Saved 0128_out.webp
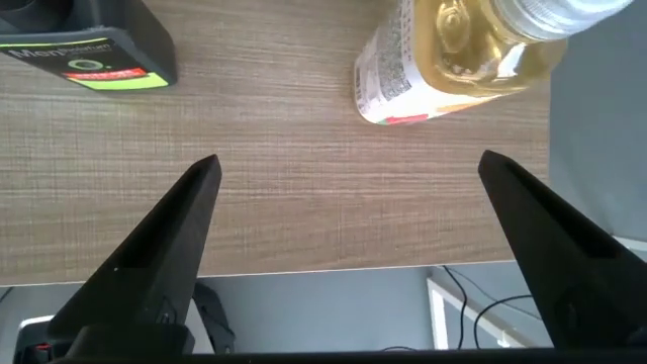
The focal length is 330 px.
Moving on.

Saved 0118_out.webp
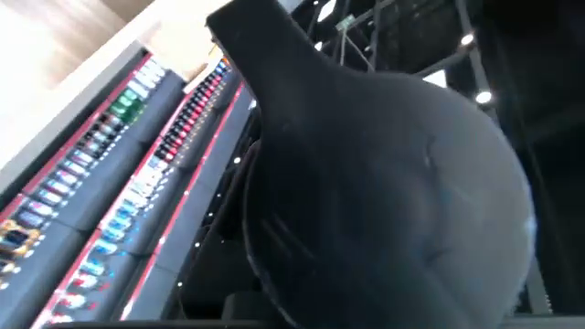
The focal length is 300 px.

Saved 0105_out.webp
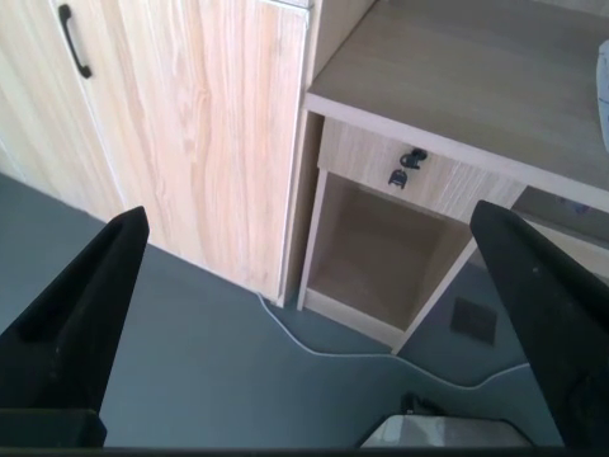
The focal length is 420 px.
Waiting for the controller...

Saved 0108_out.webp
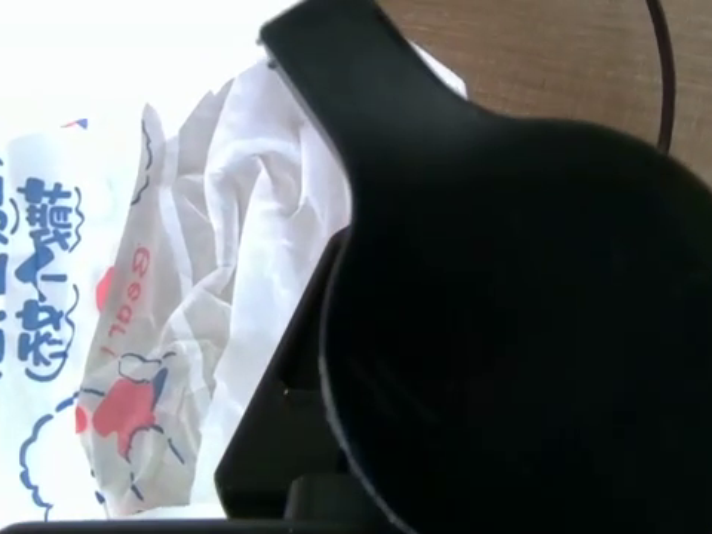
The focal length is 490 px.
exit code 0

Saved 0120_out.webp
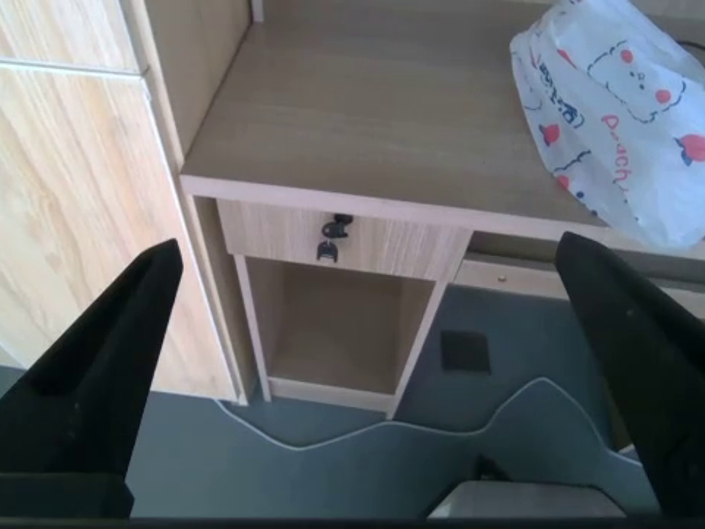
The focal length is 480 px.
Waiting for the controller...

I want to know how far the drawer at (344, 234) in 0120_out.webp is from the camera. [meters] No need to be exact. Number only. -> 0.56
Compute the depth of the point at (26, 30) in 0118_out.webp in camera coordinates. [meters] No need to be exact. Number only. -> 0.61
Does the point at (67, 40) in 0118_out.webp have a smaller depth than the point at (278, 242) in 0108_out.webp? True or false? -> False.
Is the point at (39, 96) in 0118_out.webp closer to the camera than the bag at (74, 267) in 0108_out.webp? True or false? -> False.
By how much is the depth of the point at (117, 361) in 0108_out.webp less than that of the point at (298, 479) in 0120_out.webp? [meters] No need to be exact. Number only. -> 0.74
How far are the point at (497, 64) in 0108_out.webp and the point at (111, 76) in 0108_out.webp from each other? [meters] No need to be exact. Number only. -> 0.20
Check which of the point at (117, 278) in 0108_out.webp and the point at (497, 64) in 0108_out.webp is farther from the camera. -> point at (117, 278) in 0108_out.webp
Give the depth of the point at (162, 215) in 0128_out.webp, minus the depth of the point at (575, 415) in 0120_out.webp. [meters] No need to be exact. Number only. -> -1.12
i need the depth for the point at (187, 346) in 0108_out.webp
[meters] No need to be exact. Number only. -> 0.28
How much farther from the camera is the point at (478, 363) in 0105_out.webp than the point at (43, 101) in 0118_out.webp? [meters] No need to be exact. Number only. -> 0.66
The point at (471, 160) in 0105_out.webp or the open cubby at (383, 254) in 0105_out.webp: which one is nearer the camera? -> point at (471, 160) in 0105_out.webp
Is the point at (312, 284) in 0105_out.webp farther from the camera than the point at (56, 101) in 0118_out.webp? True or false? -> True.
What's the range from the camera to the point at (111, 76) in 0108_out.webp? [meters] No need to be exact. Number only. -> 0.27
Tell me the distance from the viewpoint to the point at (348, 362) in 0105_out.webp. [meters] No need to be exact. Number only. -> 1.15
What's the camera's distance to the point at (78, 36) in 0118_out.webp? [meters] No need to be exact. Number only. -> 0.69
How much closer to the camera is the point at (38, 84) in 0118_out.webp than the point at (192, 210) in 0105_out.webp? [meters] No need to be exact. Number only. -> 0.35
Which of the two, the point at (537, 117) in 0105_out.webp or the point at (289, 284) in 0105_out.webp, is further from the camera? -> point at (289, 284) in 0105_out.webp
